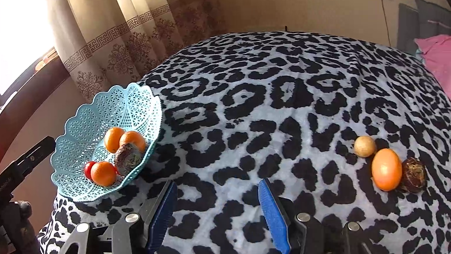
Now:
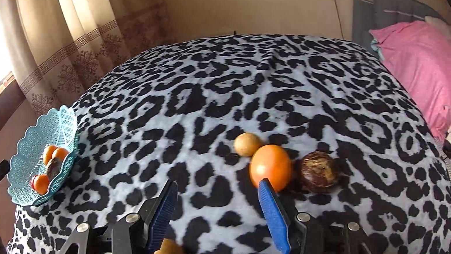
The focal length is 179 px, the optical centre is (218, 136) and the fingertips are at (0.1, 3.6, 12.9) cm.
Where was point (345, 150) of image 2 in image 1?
[424, 159]
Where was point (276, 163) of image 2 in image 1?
[396, 166]
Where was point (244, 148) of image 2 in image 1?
[364, 149]
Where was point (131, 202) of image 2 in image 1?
[250, 202]
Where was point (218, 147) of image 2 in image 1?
[337, 146]
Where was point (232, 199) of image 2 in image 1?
[356, 197]
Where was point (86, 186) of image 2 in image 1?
[175, 179]
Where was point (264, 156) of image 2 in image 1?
[385, 158]
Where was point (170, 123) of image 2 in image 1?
[281, 116]
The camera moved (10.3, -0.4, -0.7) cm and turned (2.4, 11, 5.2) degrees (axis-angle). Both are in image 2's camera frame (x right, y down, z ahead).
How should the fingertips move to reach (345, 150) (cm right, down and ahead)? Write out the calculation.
Match in image 1: (424, 159)
Lens distortion: too large to triangulate
Depth ≈ 16.3 cm
Right of the camera ≈ 14.3 cm
Down from the camera ≈ 1.6 cm
Offset = (right, down, depth) − fingertips = (14.3, 1.6, 16.3) − (0.1, 3.6, 12.9) = (14.2, -2.0, 3.4) cm
Between the fingers? no
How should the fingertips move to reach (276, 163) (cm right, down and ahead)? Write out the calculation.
Match in image 1: (396, 166)
Lens distortion: too large to triangulate
Depth ≈ 14.2 cm
Right of the camera ≈ 4.8 cm
Down from the camera ≈ 2.2 cm
Offset = (right, down, depth) − fingertips = (4.8, 2.2, 14.2) − (0.1, 3.6, 12.9) = (4.7, -1.4, 1.3) cm
Between the fingers? no
